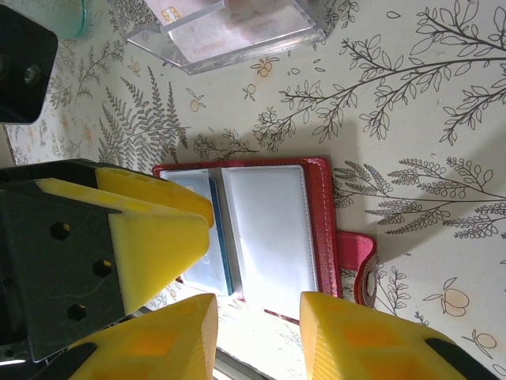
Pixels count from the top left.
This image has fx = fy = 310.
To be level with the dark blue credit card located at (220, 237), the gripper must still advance 10.9 centimetres.
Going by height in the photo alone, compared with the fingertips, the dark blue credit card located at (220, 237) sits higher.
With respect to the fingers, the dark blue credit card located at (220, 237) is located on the left.
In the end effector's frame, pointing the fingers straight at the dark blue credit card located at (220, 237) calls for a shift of 2.4 centimetres left and 4.8 centimetres down.
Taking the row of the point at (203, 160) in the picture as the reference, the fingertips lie below it.
